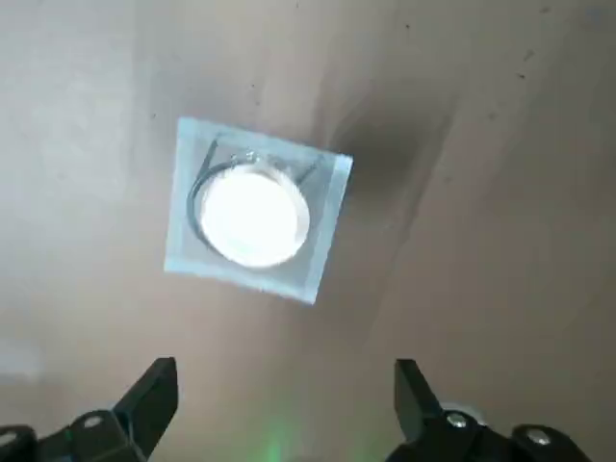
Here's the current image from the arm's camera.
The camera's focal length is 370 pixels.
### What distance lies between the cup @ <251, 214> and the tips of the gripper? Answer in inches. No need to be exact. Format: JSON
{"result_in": 6}

